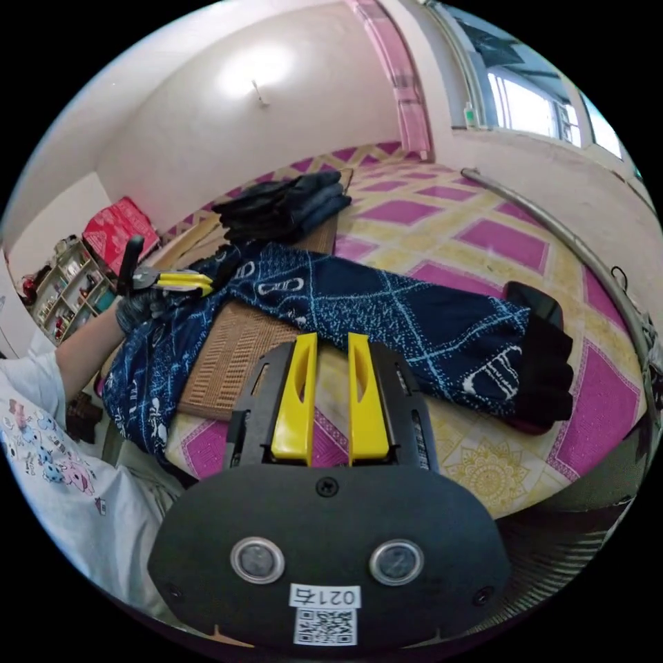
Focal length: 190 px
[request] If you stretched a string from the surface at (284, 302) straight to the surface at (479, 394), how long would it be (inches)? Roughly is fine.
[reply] about 12 inches
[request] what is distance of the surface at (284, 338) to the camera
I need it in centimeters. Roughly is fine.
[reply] about 30 centimeters
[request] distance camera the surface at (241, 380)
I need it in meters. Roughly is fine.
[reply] about 0.28 meters
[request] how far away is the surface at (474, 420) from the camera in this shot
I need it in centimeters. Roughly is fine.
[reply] about 17 centimeters
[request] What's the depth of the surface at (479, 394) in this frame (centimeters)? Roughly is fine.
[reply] about 16 centimeters
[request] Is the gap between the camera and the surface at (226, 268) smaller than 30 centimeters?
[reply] no
